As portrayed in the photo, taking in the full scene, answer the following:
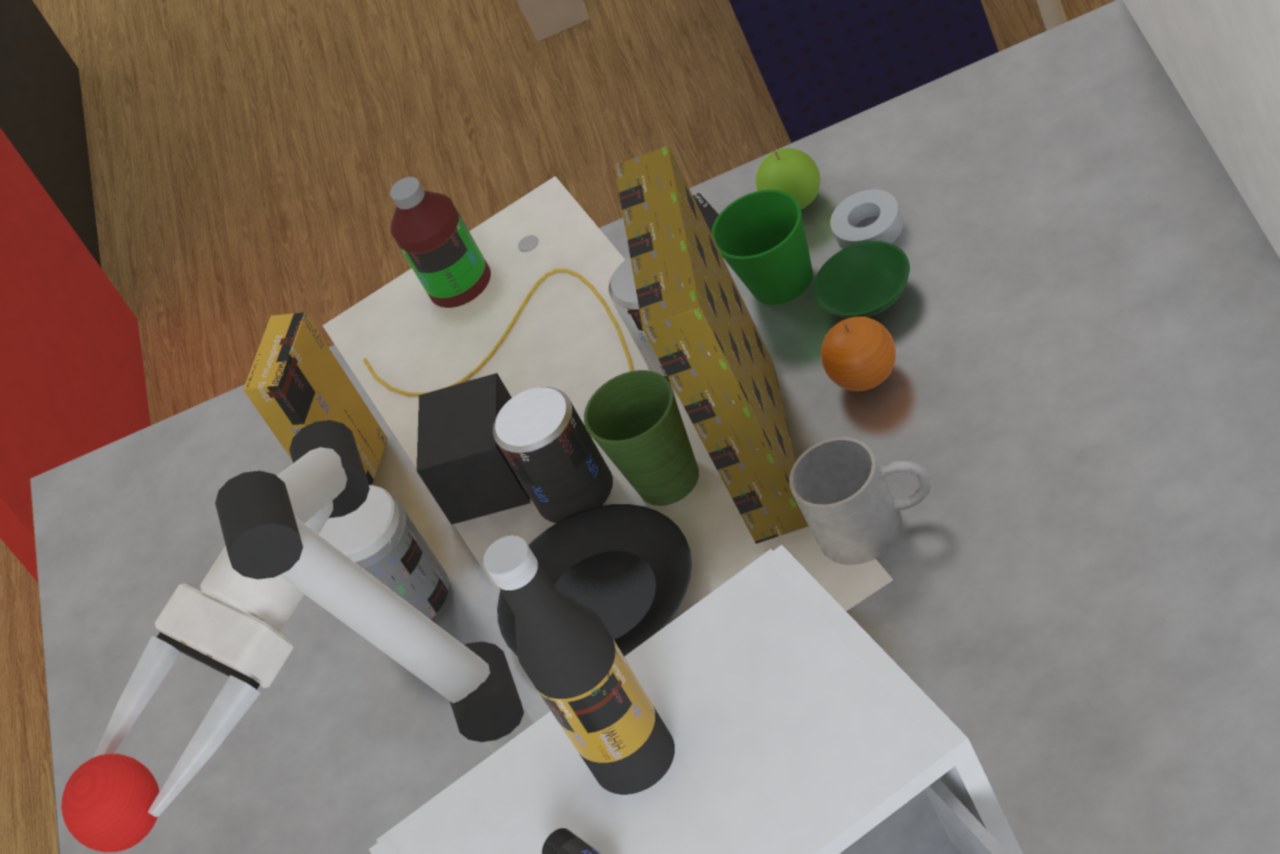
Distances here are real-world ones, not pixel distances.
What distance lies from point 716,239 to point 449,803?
76.2cm

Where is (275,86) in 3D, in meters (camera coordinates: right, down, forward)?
(-0.596, -0.557, 4.488)

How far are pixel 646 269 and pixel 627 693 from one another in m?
0.49

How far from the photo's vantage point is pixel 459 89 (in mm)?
4306

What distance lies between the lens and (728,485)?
228.8cm

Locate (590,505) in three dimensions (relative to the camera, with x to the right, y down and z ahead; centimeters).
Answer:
(-4.4, 6.9, 242.2)

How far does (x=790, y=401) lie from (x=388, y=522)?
1.233 feet

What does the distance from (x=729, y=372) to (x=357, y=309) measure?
0.65m

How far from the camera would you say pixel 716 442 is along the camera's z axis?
225.0 centimetres

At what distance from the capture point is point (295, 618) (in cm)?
248.4

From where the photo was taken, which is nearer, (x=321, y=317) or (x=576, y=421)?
(x=576, y=421)

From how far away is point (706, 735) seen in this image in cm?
186.8

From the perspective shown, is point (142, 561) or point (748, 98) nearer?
point (142, 561)

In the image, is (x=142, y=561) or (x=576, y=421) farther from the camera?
(x=142, y=561)

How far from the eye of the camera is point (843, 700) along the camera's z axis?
1846 mm

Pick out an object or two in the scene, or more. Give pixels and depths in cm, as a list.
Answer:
- cup (644, 435): 233.0 cm
- box (308, 388): 246.6 cm

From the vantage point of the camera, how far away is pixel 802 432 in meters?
2.41

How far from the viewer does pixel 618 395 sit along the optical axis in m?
2.40
